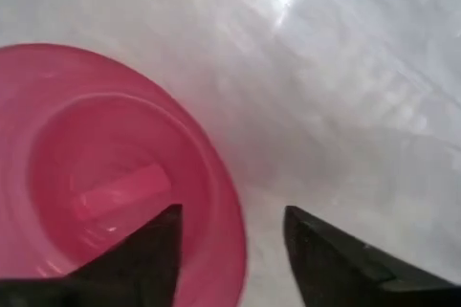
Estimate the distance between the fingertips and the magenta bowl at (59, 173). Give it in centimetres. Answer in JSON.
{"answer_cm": 9.4}
